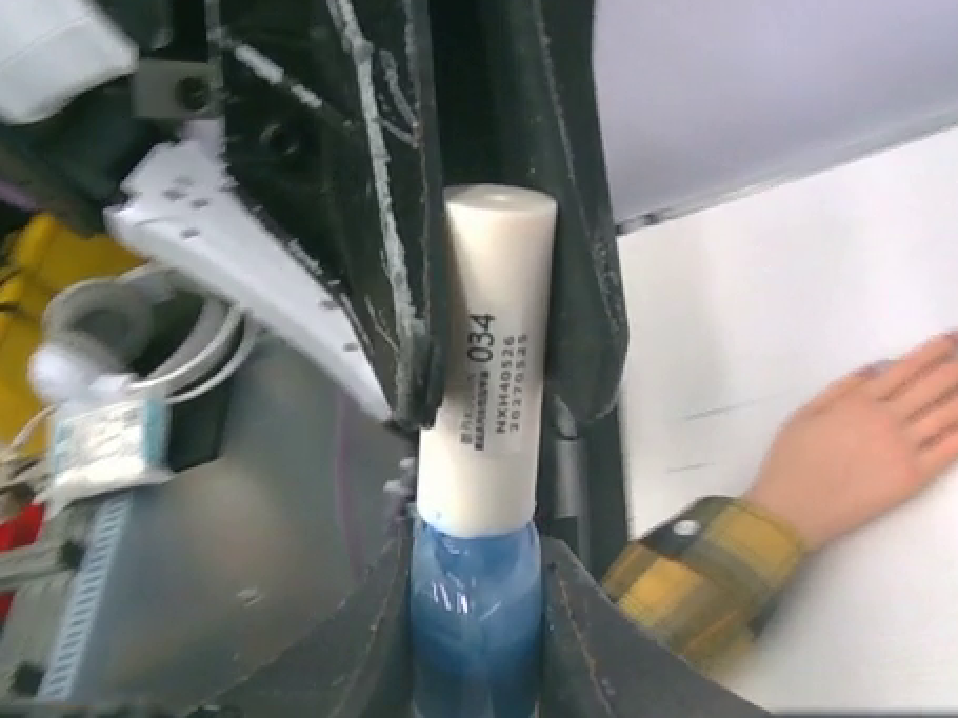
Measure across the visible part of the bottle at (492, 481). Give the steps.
Physical size ≈ 1.6 cm
Opposite edges: (419, 478), (535, 483)
Size in the image = sqrt((535 - 419)^2 + (483 - 478)^2) = 116 px
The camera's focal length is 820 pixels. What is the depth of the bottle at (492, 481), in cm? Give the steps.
Depth = focal length * physical size / size in the image = 820 * 1.6 / 116 = 11.3 cm
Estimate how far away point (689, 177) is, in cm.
74.5
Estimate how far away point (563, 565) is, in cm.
12.8
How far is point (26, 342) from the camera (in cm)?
227.8
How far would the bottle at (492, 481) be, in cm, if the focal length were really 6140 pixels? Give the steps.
Depth = focal length * physical size / size in the image = 6140 * 1.6 / 116 = 84.7 cm
